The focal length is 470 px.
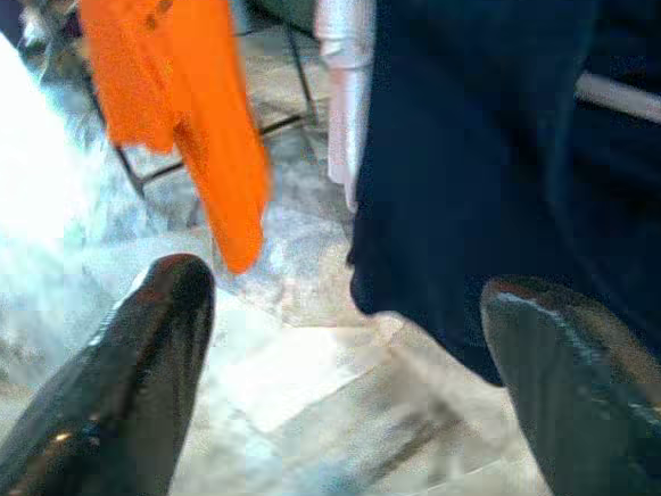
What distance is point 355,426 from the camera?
2.525 ft

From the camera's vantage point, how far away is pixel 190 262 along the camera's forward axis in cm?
9.0

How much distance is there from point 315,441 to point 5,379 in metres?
0.616

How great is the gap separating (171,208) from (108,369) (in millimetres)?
1196

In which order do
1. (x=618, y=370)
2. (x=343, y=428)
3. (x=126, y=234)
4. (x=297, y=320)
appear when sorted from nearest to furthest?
(x=618, y=370), (x=343, y=428), (x=297, y=320), (x=126, y=234)

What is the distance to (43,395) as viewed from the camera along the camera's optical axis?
0.064 m

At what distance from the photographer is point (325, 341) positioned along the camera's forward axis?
88.3cm

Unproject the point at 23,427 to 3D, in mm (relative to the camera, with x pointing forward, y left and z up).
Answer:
(60, 41, -24)

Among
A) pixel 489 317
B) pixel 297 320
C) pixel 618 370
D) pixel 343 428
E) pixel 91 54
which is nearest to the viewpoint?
pixel 618 370

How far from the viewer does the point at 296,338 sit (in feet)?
2.925

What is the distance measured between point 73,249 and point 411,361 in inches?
33.23

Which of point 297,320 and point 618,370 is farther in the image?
point 297,320

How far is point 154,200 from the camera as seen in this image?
1.213m

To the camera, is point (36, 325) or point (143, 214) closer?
point (36, 325)

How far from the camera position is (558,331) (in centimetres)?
7.3

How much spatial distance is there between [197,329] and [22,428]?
2.9 cm

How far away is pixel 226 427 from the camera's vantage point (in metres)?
0.779

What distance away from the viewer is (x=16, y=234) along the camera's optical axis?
1.154 metres

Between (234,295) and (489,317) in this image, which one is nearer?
(489,317)

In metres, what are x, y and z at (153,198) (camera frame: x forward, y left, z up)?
(1.221, 0.478, 0.133)

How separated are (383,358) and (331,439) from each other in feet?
0.584

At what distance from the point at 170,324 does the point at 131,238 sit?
114.7cm

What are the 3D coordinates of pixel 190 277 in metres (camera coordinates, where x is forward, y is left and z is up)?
(0.084, 0.026, -0.005)
